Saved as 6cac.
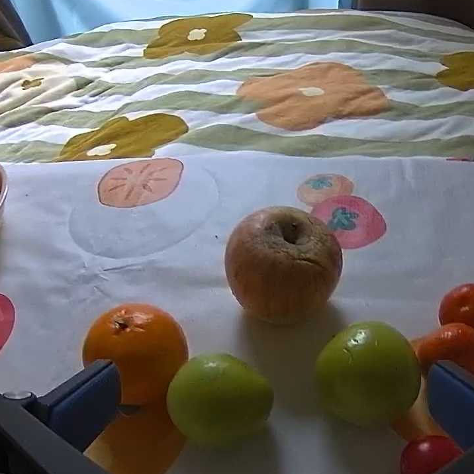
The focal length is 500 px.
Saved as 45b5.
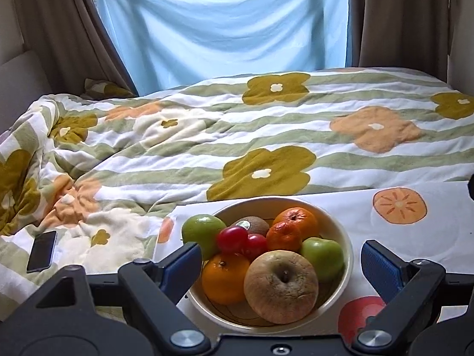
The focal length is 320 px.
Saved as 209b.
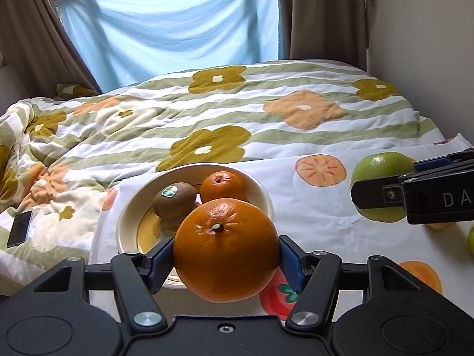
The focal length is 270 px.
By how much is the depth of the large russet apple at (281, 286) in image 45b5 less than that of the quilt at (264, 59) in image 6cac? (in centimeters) 78.7 cm
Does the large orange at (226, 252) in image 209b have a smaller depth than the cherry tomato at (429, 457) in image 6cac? yes
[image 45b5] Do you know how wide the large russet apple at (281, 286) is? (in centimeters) 7.0 cm
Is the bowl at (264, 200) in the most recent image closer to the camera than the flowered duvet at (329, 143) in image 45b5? yes
